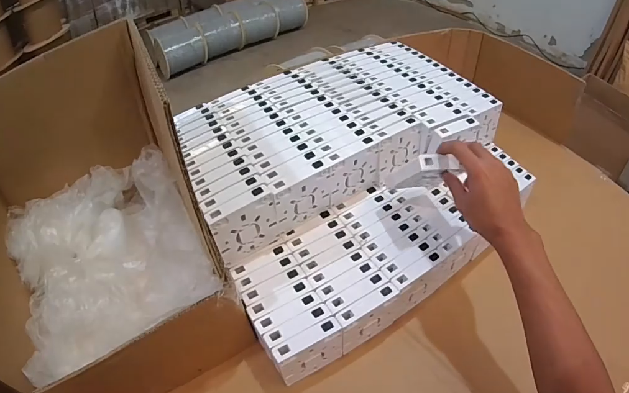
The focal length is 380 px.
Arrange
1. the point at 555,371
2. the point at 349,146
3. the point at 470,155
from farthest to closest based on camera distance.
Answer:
the point at 349,146 > the point at 470,155 > the point at 555,371

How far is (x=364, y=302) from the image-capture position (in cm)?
44.3

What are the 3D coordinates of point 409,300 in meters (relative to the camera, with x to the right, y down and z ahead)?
(0.128, 0.142, 0.497)

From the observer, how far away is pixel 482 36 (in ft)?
2.79

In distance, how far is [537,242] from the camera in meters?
0.37

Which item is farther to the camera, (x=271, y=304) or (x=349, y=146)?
(x=349, y=146)

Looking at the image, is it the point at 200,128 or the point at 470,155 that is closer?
the point at 470,155

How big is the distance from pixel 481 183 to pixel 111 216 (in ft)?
1.58

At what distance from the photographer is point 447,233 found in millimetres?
513

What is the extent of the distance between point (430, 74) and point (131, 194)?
1.834 ft

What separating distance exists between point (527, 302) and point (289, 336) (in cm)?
26.7

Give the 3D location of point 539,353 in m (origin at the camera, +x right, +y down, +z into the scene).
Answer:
(0.232, 0.161, 0.322)

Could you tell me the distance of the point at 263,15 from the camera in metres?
2.92

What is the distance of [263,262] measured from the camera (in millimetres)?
490

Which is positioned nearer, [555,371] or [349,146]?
[555,371]

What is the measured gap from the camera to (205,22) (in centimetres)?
275.4

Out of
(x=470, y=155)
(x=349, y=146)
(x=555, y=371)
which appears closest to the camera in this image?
(x=555, y=371)

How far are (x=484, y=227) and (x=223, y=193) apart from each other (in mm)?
308

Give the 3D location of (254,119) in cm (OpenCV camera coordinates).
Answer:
(-9.1, -11.6, 56.4)

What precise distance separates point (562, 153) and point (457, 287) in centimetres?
51.7

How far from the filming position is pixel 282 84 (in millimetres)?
638

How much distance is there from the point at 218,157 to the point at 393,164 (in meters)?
0.26

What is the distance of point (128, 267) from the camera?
46.5 centimetres
